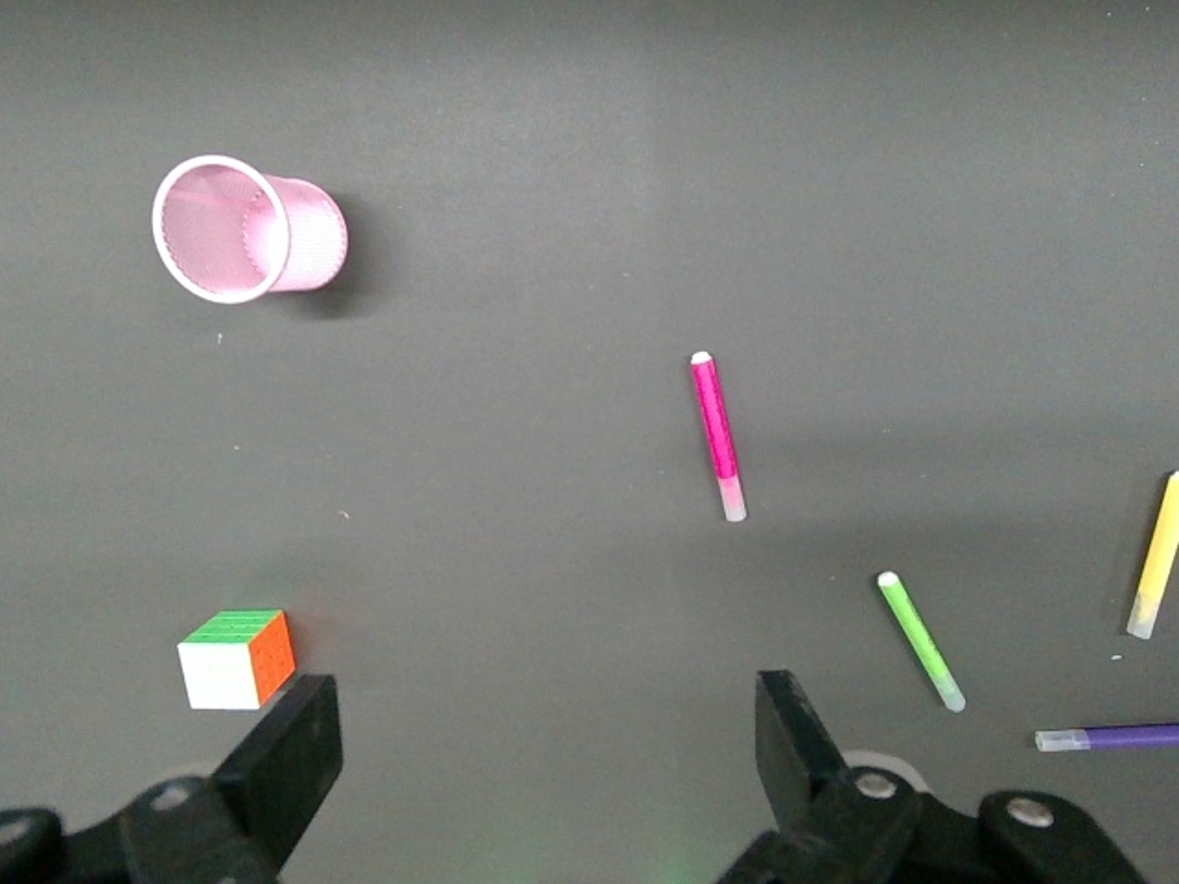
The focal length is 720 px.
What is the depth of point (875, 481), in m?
0.54
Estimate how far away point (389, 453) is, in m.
0.57
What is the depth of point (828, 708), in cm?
59.5
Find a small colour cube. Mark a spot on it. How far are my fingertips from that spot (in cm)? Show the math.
Where the fingertips would meet: pixel (550, 719), depth ~ 16.4 cm
Small colour cube: pixel (236, 658), depth ~ 57.0 cm
Forward = object depth - fingertip depth = 57.0 - 16.4 = 40.6 cm
Right of the fingertips ~ -27.8 cm
Down from the fingertips ~ 10.6 cm
Straight-line distance = sqrt(forward**2 + right**2 + down**2) = sqrt(40.6**2 + (-27.8)**2 + 10.6**2) = 50.3 cm
